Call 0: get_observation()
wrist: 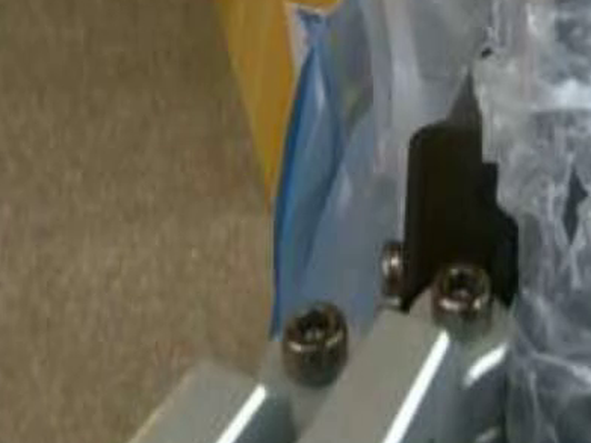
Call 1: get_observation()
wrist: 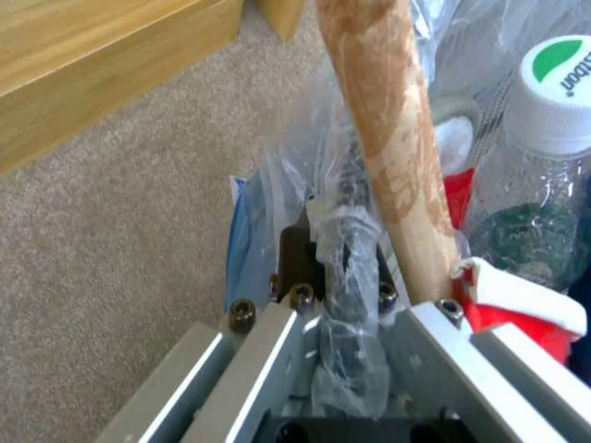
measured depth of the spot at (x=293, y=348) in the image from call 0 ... 9.6 cm
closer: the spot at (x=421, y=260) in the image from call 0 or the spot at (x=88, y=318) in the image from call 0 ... the spot at (x=421, y=260) in the image from call 0
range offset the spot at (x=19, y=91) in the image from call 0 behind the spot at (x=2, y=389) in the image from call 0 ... 11.2 cm
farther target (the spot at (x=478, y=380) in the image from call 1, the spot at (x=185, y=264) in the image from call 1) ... the spot at (x=185, y=264) in the image from call 1
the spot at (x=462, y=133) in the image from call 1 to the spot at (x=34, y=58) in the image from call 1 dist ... 39.4 cm
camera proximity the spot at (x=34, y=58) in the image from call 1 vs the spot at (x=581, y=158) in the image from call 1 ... the spot at (x=581, y=158) in the image from call 1
